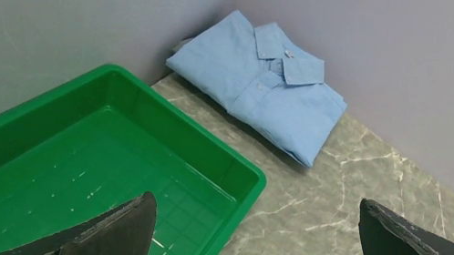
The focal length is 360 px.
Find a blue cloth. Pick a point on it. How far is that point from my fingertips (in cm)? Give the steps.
Where the fingertips would meet: pixel (256, 205), depth ~ 14.9 cm
Blue cloth: pixel (266, 82), depth ~ 58.2 cm
Ahead = object depth - fingertip depth = 58.2 - 14.9 = 43.3 cm
Right of the fingertips ~ 0.0 cm
Down from the fingertips ~ -14.8 cm
Straight-line distance = sqrt(ahead**2 + right**2 + down**2) = sqrt(43.3**2 + 0.0**2 + (-14.8)**2) = 45.8 cm
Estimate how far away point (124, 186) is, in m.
0.413
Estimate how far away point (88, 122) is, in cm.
44.3
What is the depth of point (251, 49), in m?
0.609
